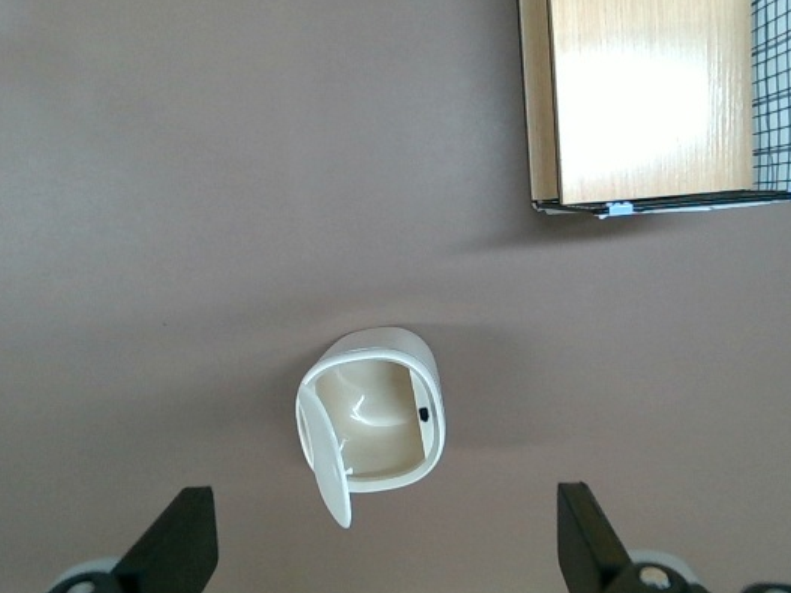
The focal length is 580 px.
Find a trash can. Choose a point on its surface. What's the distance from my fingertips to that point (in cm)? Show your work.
Where the fingertips would meet: at (392, 479), depth ≈ 15.5 cm
Trash can: at (392, 422), depth ≈ 64.9 cm
Forward = object depth - fingertip depth = 64.9 - 15.5 = 49.4 cm
Right of the fingertips ≈ -3.0 cm
Down from the fingertips ≈ 10.6 cm
Distance = sqrt(forward^2 + right^2 + down^2) = sqrt(49.4^2 + (-3.0)^2 + 10.6^2) = 50.6 cm
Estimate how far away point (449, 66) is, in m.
0.609
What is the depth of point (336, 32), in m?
0.606
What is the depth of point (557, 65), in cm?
46.0
